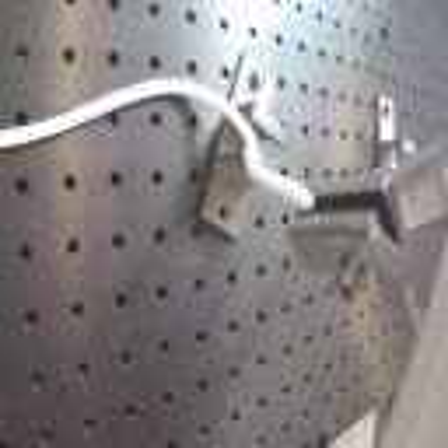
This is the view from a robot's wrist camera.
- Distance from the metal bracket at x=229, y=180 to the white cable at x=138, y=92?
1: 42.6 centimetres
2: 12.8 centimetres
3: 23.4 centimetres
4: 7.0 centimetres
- 4: 7.0 centimetres
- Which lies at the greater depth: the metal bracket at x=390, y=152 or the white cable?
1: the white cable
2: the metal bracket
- 2: the metal bracket
